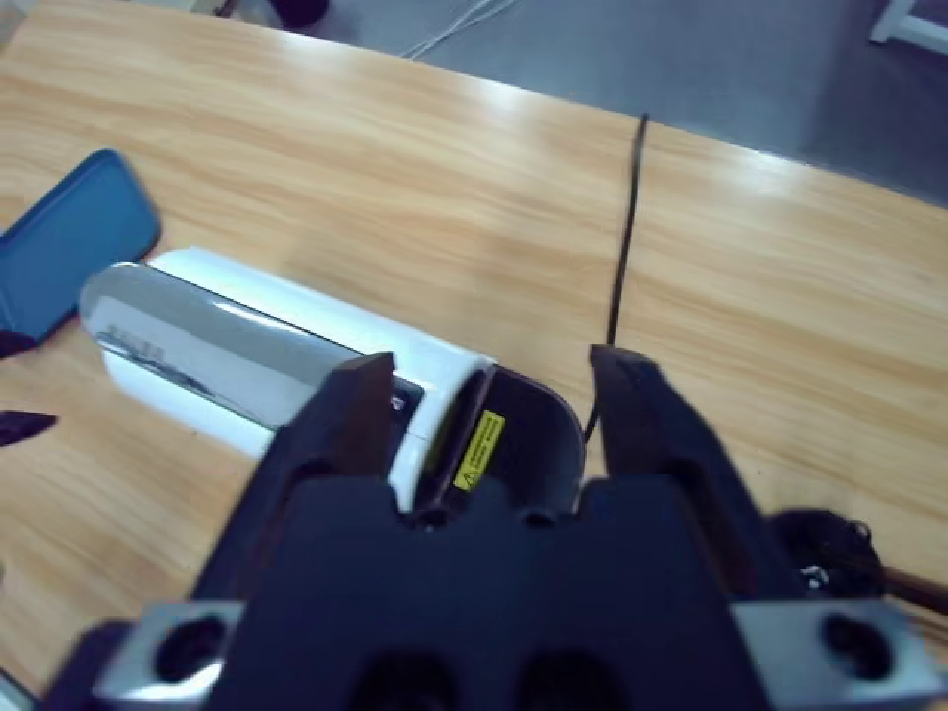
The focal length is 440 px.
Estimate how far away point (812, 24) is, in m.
1.248
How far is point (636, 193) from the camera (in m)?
0.426
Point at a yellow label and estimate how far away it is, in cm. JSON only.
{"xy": [489, 430], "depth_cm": 24.7}
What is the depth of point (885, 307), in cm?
38.5
